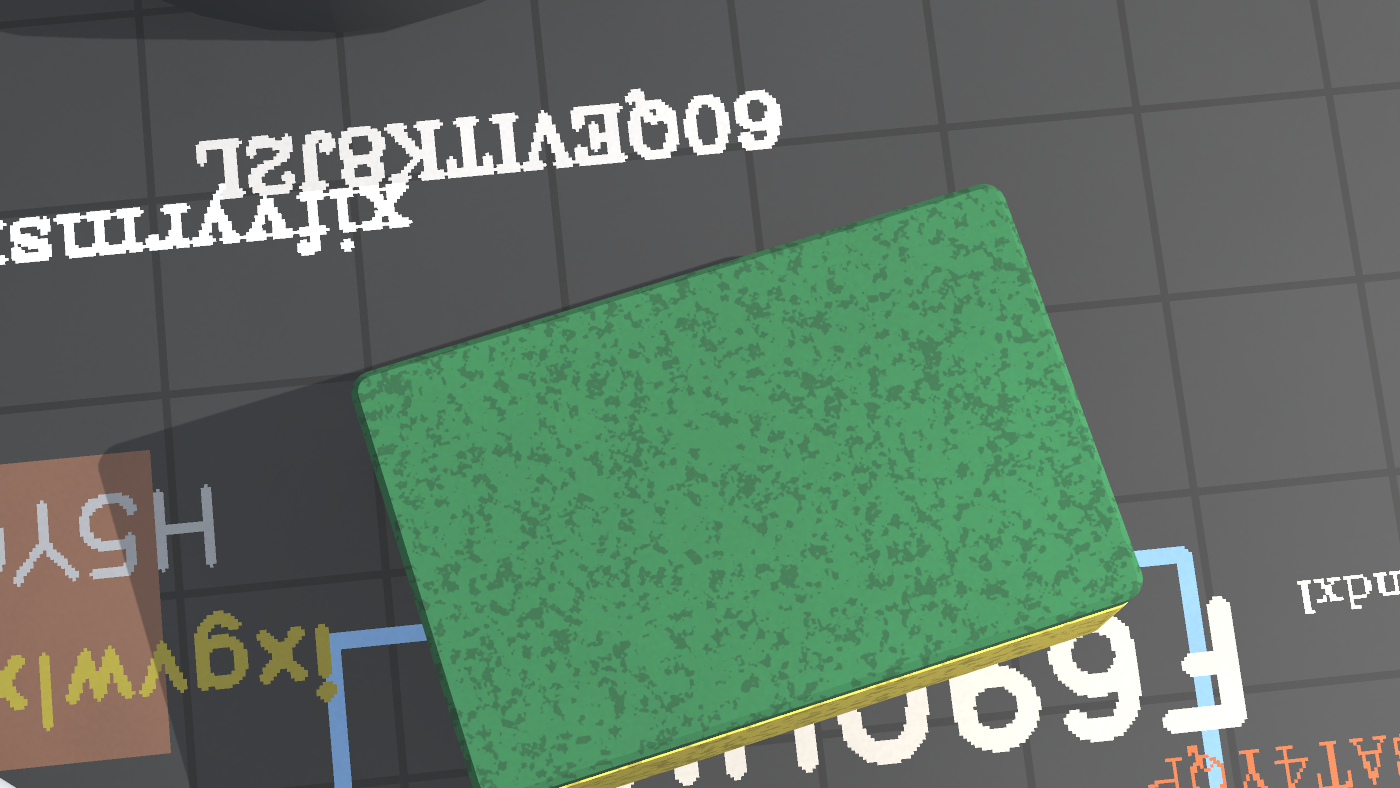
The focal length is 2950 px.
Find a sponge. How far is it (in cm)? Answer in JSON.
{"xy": [746, 498], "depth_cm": 41.5}
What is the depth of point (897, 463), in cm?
41.7
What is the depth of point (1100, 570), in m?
0.415
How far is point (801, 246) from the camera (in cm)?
42.4
